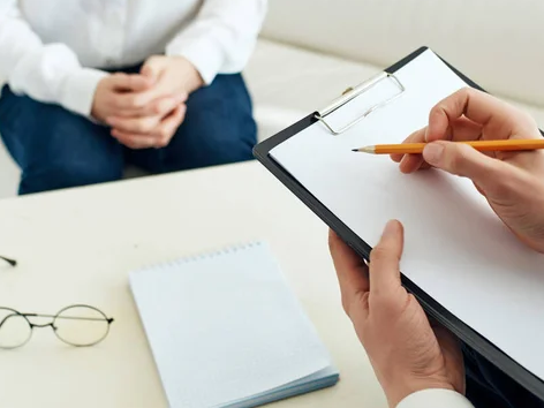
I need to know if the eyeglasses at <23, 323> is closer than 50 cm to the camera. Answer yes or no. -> No.
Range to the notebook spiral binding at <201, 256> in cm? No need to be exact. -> 111 cm.
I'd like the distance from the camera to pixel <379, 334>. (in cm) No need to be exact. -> 91 cm.
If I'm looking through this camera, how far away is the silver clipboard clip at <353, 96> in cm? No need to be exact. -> 100 cm.
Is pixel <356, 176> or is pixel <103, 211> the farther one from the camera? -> Pixel <103, 211>.
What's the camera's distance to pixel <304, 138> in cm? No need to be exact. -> 96 cm.
